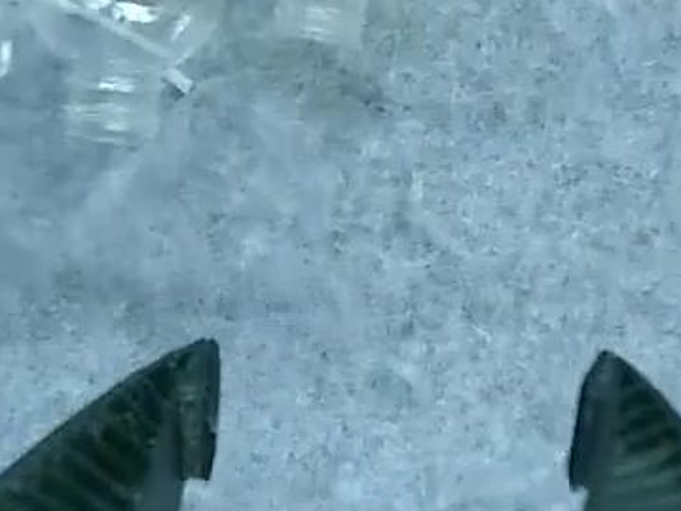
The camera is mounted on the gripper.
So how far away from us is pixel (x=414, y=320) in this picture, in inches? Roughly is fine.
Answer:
Estimated at 8 in.
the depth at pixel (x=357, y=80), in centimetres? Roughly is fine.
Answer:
That's 20 cm.
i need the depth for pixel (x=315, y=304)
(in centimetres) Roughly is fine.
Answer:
About 21 cm from the camera.
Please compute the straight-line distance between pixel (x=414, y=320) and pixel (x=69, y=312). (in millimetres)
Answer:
Looks like 83 mm.
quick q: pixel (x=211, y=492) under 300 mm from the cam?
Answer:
yes
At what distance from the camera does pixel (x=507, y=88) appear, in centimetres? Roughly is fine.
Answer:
The depth is 21 cm.
